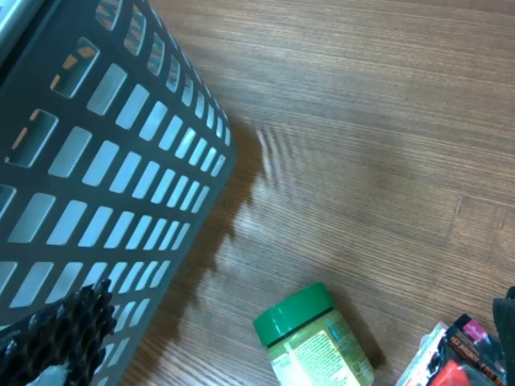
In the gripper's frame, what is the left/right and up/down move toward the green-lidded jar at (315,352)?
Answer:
right: 1 cm and down: 17 cm
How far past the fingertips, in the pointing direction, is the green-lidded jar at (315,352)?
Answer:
approximately 13 cm
